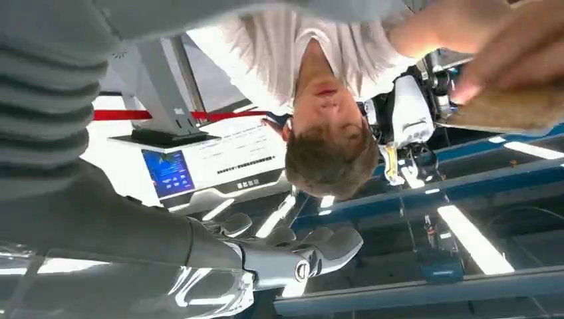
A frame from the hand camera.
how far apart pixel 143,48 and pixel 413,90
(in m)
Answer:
~1.53 metres
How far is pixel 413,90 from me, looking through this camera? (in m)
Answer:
~1.77 metres
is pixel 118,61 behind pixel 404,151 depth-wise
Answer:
no
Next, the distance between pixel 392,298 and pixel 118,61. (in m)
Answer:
~2.42 metres
